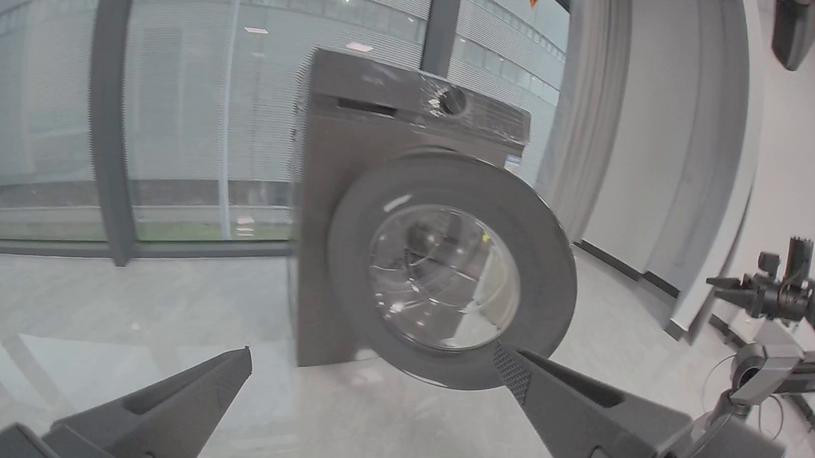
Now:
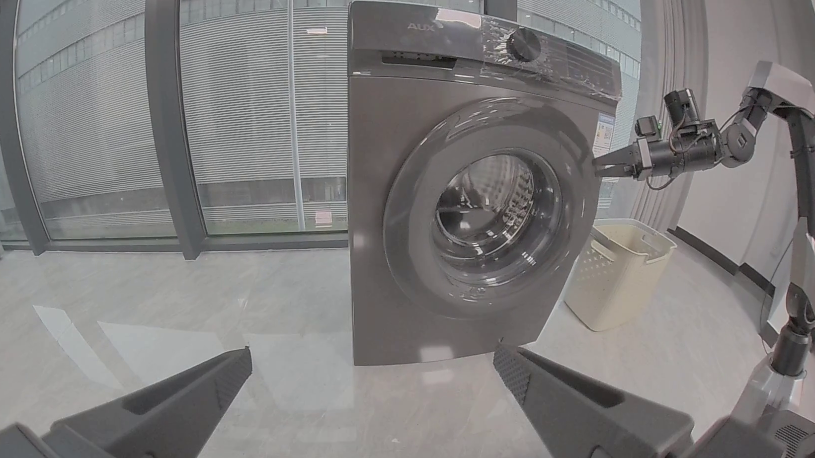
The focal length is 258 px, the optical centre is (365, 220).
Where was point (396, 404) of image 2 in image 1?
[338, 398]
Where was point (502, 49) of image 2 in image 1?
[434, 104]
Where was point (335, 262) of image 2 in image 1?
[269, 271]
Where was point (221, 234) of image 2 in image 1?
[151, 239]
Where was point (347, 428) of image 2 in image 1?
[297, 423]
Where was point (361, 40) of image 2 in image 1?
[322, 85]
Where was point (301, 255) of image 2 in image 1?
[235, 263]
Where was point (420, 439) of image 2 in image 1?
[363, 426]
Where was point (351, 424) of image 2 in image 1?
[300, 420]
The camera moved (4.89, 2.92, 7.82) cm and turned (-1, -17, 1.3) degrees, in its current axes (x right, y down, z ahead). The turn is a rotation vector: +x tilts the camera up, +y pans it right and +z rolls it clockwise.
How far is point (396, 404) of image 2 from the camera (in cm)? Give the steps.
Match in image 1: (338, 398)
Lens distortion: too large to triangulate
Depth by eye: about 56.5 cm
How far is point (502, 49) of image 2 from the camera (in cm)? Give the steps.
Match in image 1: (434, 104)
Lens distortion: too large to triangulate
Depth by eye: about 34.2 cm
